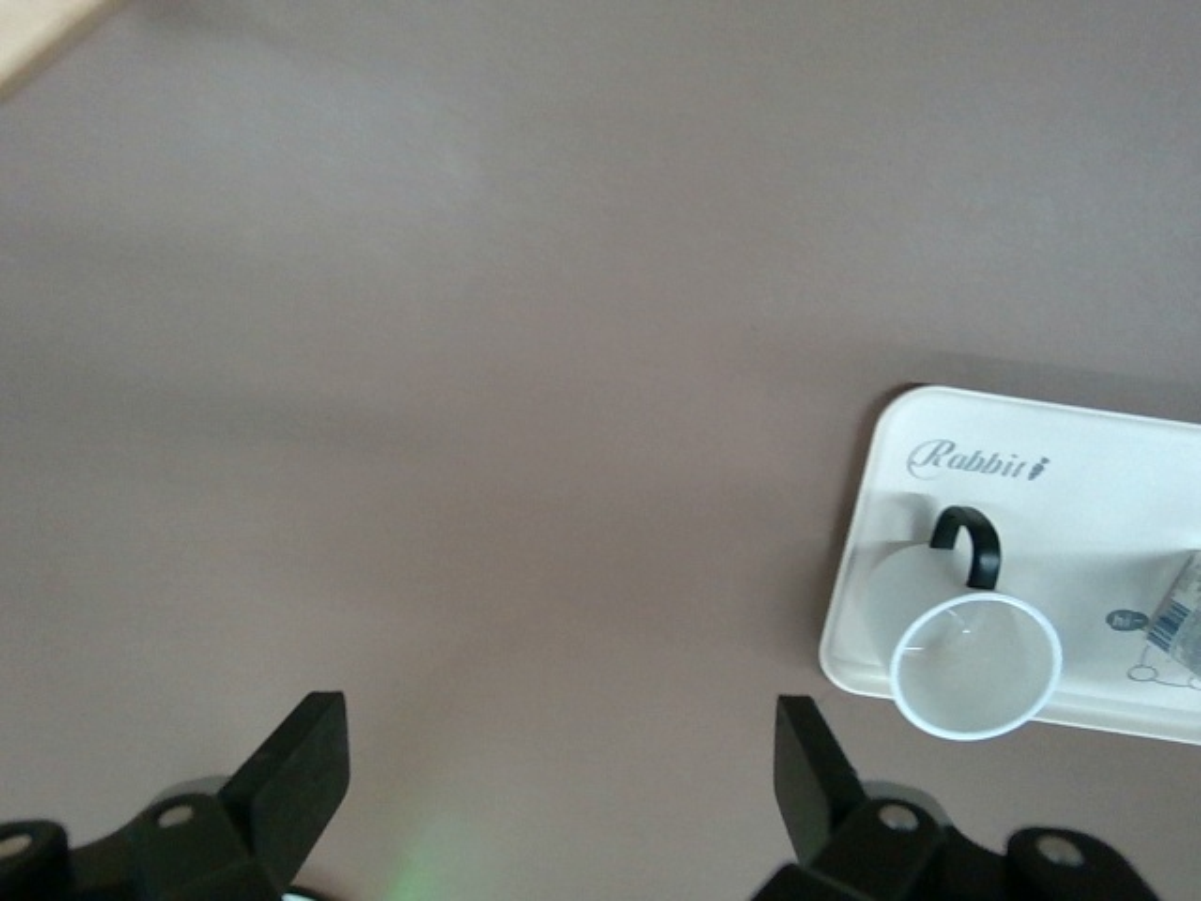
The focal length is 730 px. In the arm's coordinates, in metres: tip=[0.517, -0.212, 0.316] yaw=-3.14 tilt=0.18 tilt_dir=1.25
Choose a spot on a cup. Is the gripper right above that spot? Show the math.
Cup: at (974, 663)
Where the gripper would land: (618, 428)
Gap right in the image: about 0.233 m
Gap up in the image: about -0.151 m
Image right, in the arm's axes = (cos(yaw), sin(yaw)) = (cos(-3.14), sin(-3.14)) = (-1.000, -0.002)
Image up, in the arm's axes = (-sin(yaw), cos(yaw)) = (0.002, -1.000)
Move = gap right * image right + gap up * image up = 0.233 * (-1.000, -0.002) + (-0.151) * (0.002, -1.000) = (-0.233, 0.151) m
New position = tip + move = (0.517, -0.212) + (-0.233, 0.151) = (0.284, -0.061) m
Distance to move = sqrt((-0.233)^2 + 0.151^2) = 0.278 m
Lined up (within 0.02 m)? 0.278 >= 0.02, so no
